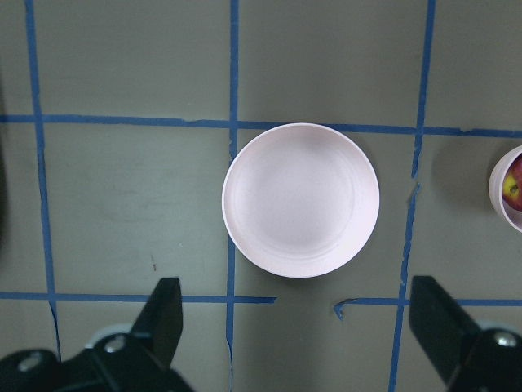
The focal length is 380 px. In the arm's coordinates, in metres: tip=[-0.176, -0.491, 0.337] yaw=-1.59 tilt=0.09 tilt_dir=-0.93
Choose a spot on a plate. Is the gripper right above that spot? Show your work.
Plate: at (299, 198)
Going straight down, the gripper lands at: (264, 185)
Gap right in the image: about 0.045 m
Gap up in the image: about -0.018 m
Image right, in the arm's axes = (cos(yaw), sin(yaw)) = (cos(-1.59), sin(-1.59)) = (-0.019, -1.000)
Image up, in the arm's axes = (-sin(yaw), cos(yaw)) = (1.000, -0.019)
Move = gap right * image right + gap up * image up = 0.045 * (-0.019, -1.000) + (-0.018) * (1.000, -0.019) = (-0.019, -0.045) m
Goal = tip + move = (-0.176, -0.491) + (-0.019, -0.045) = (-0.195, -0.536) m
Distance to move = sqrt((-0.019)^2 + (-0.045)^2) = 0.049 m
Lined up (within 0.02 m)? 0.049 >= 0.02, so no
